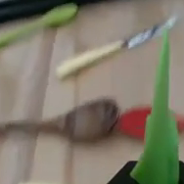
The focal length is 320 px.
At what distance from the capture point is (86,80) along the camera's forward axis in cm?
45.7

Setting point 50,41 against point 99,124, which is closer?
point 99,124

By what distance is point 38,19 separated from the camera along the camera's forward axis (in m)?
0.641

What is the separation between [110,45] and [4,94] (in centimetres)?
17.7

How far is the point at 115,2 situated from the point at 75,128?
33.3 centimetres

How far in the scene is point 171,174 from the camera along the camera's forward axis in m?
0.083

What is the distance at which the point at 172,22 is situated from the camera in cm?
51.6

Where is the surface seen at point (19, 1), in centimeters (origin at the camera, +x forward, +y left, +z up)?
(67.7, 14.6, 18.2)

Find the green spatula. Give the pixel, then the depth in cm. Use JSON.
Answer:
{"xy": [158, 142], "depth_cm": 8.2}

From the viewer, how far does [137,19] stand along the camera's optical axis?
21.67 inches

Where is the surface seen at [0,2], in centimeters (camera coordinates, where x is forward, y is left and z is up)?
(69.4, 18.7, 18.3)

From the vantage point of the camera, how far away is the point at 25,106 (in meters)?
0.447

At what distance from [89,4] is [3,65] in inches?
8.22

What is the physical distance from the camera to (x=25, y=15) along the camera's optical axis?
652 mm

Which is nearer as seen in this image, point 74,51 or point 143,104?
point 143,104

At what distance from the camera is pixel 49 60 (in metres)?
0.522

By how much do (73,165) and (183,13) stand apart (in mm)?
331

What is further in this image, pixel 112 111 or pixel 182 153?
pixel 112 111
